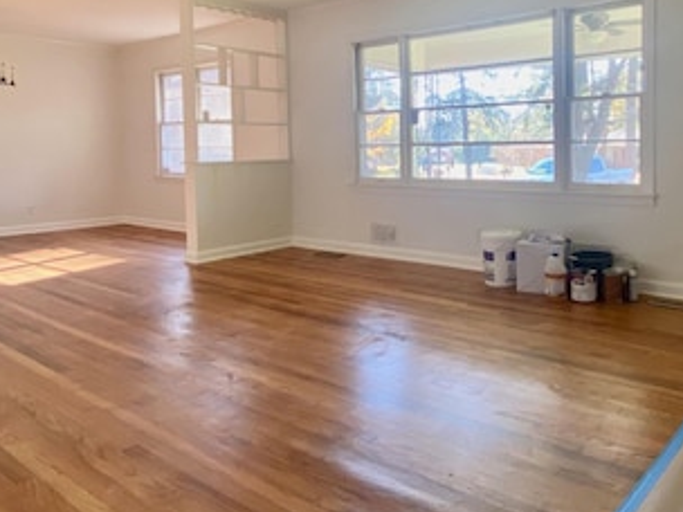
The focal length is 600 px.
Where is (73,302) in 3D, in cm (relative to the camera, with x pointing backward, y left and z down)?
(-467, 174, 25)

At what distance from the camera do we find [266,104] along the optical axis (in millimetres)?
6390

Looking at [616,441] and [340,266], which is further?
[340,266]

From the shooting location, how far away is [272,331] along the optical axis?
12.1 feet

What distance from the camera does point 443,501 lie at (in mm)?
1903

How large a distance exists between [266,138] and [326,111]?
114cm

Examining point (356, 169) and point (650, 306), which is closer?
point (650, 306)

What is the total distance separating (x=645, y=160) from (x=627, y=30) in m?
0.92

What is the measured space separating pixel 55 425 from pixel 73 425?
0.07m

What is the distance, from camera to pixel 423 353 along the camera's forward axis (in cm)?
312

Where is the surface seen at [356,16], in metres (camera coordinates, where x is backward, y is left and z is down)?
(-5.44, -0.15, -2.24)

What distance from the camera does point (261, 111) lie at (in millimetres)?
6418

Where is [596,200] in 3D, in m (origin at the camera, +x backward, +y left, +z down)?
(-3.99, -1.82, -0.39)

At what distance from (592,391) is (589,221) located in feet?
6.29

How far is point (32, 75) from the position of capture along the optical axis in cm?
815

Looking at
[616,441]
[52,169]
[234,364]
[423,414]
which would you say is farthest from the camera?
[52,169]

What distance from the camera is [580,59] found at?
396cm

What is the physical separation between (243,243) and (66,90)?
397cm

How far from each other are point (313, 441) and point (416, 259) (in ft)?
10.2

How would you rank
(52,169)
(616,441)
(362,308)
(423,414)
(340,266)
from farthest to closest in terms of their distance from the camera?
1. (52,169)
2. (340,266)
3. (362,308)
4. (423,414)
5. (616,441)

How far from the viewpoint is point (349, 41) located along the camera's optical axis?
553 cm

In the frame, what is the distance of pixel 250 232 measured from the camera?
245 inches

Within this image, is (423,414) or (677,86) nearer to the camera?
(423,414)
